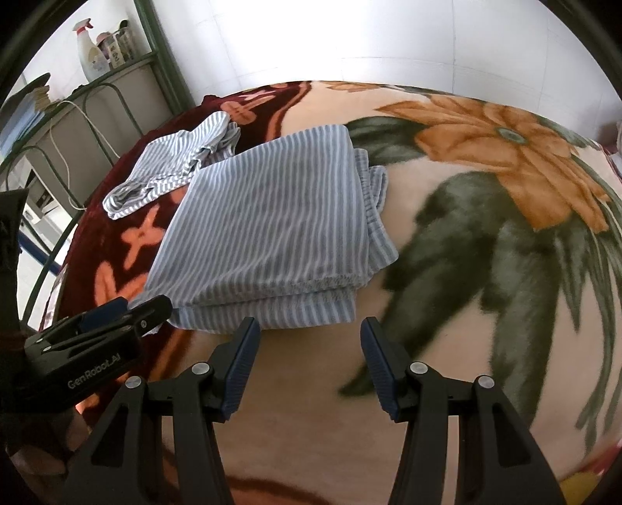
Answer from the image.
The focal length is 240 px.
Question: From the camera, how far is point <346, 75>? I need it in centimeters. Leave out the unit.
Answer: 53

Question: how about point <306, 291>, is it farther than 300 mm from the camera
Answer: No.

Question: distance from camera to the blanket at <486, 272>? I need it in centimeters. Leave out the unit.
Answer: 16

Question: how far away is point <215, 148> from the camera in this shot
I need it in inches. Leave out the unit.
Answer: 12

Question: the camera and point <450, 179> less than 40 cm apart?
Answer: Yes.

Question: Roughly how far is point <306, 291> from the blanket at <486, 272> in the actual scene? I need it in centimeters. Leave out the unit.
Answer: 15

